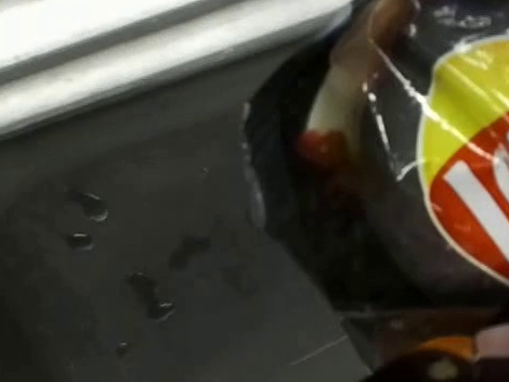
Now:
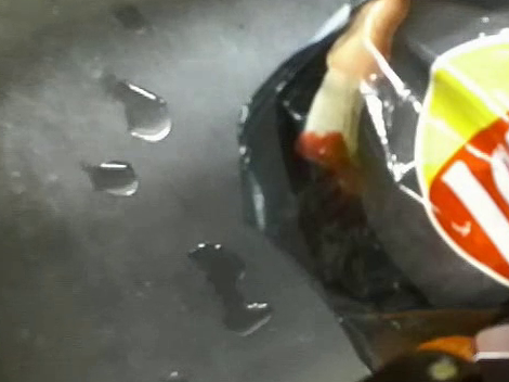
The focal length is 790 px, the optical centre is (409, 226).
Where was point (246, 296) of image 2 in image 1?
[159, 300]
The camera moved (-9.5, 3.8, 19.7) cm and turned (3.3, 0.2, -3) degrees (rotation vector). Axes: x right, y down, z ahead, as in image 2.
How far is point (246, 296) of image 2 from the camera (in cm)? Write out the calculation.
Same point in image 1: (159, 300)
Lens distortion: small
Corrected for the turn = (159, 300) rotated by (-3.3, -0.2, 3) degrees = (150, 333)
Disparity in x = 150 - 246 = -96 px
Pixels from centre = 150 - 409 = -259 px
Depth = (focal length · move right - pixels from centre · move ahead) / disparity = (790 · (-9.5) - (-259) · 19.7) / (-96) = (-7505 - (-5102.3)) / (-96) = -2402.7 / (-96) = 25.0 cm
